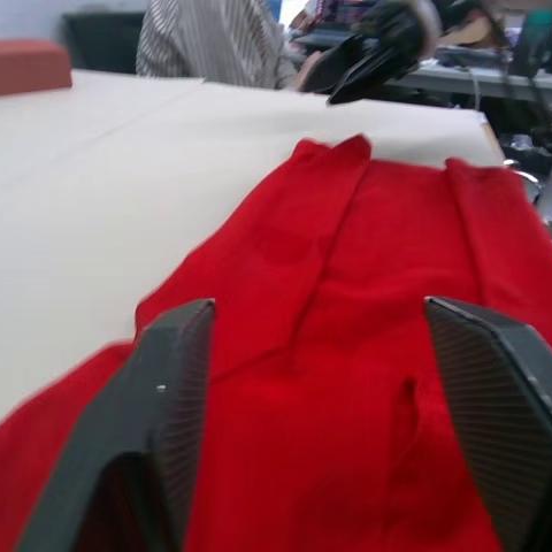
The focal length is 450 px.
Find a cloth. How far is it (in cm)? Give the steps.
Pixel: (220, 40)
Opposite edges: (141, 31), (284, 46)
Apparent size = sqrt((284 - 141)**2 + (46 - 31)**2) = 144 px
Actual size ~ 29.7 cm
Distance = focal length * actual size / apparent size = 450 * 29.7 / 144 = 92.8 cm
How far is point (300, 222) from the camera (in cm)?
30.4
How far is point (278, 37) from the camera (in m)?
0.947
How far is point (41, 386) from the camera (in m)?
0.182
